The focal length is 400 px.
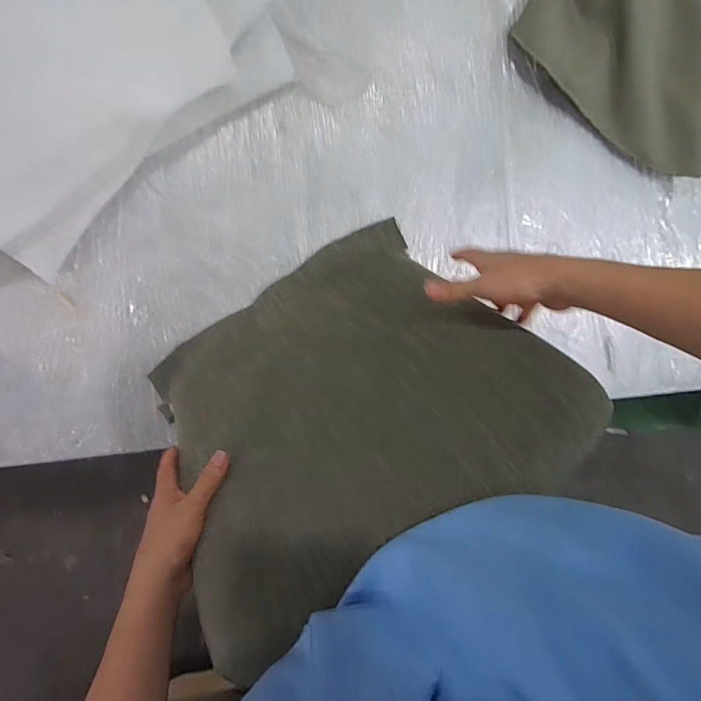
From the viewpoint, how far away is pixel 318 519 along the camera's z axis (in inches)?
15.07

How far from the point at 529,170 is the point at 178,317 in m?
0.636

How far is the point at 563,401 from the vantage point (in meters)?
0.381

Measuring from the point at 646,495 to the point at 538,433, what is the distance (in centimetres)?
152.6

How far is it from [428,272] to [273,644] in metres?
0.467

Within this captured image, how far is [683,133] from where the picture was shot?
687 mm

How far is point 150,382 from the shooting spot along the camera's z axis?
62.7 cm

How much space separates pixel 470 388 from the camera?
0.420m

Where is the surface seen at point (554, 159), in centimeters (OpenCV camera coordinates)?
(34.7, -33.1, 68.7)

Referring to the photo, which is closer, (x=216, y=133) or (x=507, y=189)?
(x=216, y=133)

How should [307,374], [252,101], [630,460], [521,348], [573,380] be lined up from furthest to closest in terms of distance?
[630,460], [252,101], [307,374], [521,348], [573,380]

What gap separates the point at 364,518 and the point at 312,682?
0.127m

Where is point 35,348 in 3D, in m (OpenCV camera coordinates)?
(-0.481, -0.005, 0.587)

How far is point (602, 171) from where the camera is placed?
703 millimetres

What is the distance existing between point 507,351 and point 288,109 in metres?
0.485

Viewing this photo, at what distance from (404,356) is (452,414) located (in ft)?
0.314

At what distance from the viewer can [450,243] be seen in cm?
68.3

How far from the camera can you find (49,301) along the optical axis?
0.573 metres

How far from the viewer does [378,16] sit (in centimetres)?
60.5

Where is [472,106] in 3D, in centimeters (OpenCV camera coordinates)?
(20.1, -40.8, 65.1)

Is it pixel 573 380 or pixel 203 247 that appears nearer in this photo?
pixel 573 380

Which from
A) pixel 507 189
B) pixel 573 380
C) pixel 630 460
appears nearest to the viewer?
pixel 573 380

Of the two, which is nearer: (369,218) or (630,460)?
(369,218)
